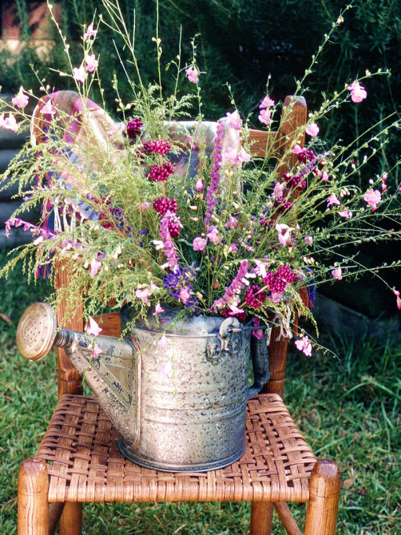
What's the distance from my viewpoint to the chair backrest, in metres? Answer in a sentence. Relative to the camera, the chair backrest sits at a depth of 1.59 meters.
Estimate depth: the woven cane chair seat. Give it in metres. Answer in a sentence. Measured from the camera, the woven cane chair seat is 1.24 meters away.
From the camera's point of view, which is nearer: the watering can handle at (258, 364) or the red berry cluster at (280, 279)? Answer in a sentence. Weighing the watering can handle at (258, 364) against the red berry cluster at (280, 279) for camera distance, the nearer is the red berry cluster.
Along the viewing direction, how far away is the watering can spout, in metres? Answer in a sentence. From where the picture was taken, the watering can spout is about 1.25 meters away.
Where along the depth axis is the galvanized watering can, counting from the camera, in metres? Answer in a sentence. From the lens, the galvanized watering can is about 1.23 meters away.
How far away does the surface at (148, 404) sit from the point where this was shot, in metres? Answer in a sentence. The surface at (148, 404) appears at a camera distance of 1.25 meters.
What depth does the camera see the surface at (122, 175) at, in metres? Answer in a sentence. The distance from the camera to the surface at (122, 175) is 1.19 meters.
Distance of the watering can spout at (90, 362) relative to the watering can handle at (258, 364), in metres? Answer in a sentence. Going straight from the watering can handle at (258, 364) to the watering can spout at (90, 362) covers 0.28 meters.
